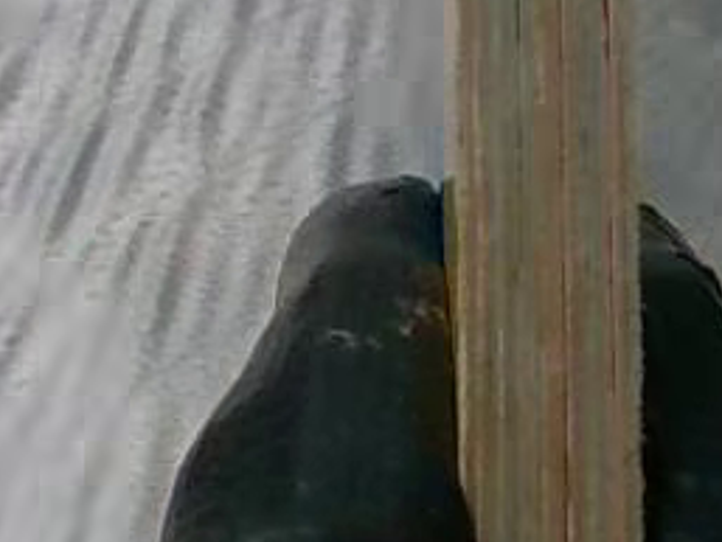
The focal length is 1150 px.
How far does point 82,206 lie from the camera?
1.932 feet

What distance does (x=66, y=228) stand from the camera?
0.577 meters

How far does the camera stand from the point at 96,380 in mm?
508

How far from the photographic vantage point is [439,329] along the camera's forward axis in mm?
71

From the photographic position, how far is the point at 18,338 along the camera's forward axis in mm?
527

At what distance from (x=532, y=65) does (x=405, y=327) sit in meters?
0.018

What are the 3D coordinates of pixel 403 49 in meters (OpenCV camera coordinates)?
(0.026, -0.134, 0.680)

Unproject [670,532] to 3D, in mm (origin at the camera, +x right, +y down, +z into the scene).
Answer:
(17, 14, 62)

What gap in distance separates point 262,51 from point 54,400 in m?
0.269

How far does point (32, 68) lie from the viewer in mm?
677

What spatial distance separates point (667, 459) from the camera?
0.214ft

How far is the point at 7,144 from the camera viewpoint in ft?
2.058

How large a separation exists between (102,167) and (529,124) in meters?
0.565

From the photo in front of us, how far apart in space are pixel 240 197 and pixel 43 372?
13.5cm

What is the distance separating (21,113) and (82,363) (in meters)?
0.197

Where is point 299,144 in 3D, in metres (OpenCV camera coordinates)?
(-0.033, -0.069, 0.619)

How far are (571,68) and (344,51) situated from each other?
624 mm

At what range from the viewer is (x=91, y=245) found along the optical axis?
0.568m
